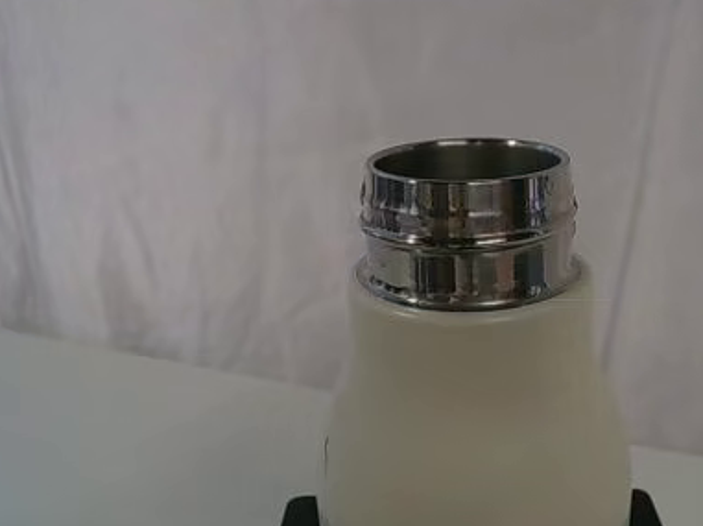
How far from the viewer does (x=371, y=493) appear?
141 mm

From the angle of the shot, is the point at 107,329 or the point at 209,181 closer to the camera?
the point at 209,181

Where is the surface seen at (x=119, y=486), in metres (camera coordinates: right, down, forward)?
(-0.130, 0.126, 0.424)

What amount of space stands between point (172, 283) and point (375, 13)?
0.290 meters

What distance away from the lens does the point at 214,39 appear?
1.762 feet

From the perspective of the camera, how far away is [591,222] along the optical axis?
44.4cm

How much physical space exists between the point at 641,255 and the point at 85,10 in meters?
0.450

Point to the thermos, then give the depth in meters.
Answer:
[467, 510], 0.132 meters

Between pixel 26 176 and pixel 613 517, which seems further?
pixel 26 176

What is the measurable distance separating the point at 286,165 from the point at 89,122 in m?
0.185

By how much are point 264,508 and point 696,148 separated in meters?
0.315

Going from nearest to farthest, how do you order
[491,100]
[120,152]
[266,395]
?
[491,100]
[266,395]
[120,152]

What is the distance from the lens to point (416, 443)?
0.440 ft

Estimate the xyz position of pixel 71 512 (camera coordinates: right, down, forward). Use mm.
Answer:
(-149, 134, 404)

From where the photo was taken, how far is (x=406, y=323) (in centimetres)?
13.0

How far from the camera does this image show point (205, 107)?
560 mm

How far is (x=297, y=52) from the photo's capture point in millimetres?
509

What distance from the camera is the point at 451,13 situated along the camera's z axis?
0.449m
